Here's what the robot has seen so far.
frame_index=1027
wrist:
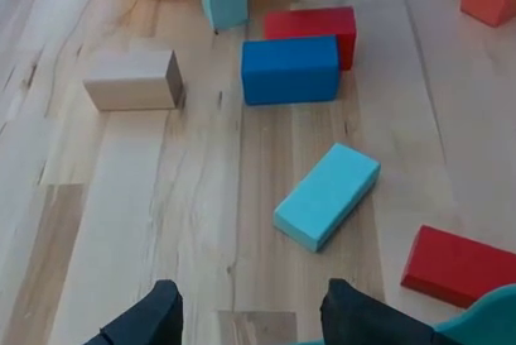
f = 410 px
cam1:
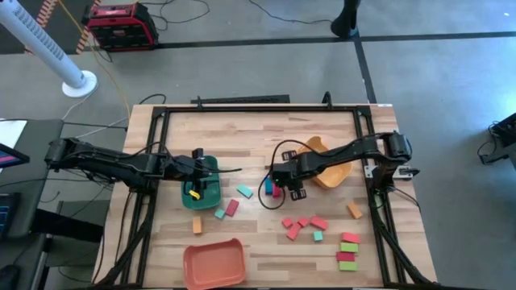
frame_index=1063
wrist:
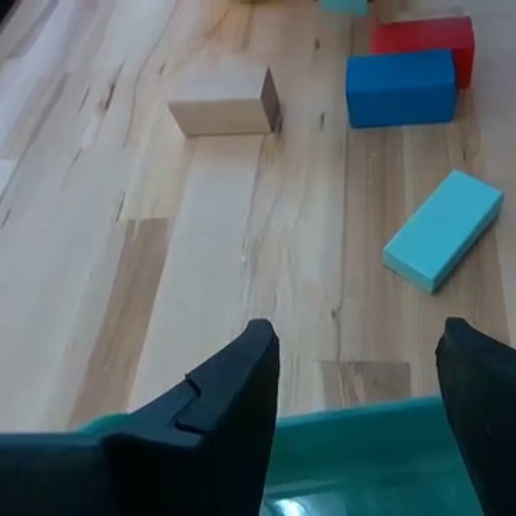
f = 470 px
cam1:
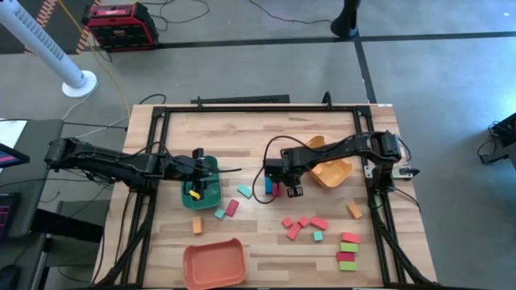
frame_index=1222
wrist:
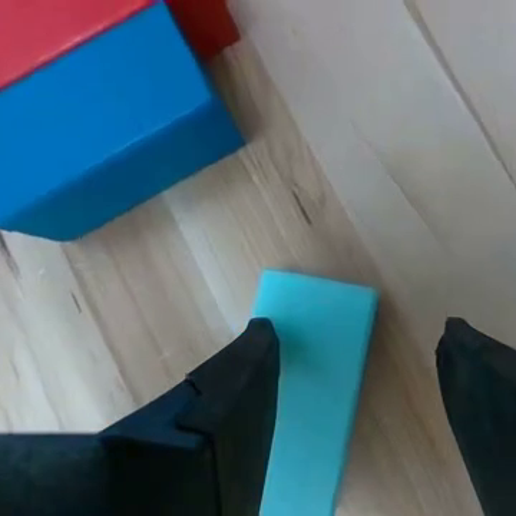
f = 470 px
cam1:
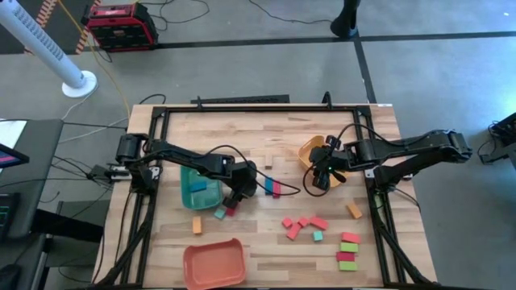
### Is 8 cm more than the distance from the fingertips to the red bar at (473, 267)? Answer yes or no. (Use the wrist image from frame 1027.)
No

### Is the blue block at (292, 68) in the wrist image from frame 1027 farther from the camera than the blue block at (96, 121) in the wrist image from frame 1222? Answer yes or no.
Yes

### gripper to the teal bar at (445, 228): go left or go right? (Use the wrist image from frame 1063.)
Right

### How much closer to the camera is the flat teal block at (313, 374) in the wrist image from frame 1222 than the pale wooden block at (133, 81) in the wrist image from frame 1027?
16.3 cm

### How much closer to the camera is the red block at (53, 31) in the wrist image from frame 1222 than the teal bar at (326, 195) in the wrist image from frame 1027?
11.1 cm

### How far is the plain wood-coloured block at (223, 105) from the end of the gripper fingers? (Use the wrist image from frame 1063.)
21.2 cm

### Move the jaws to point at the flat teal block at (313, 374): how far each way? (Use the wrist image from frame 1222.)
1.0 cm left and 0.7 cm down

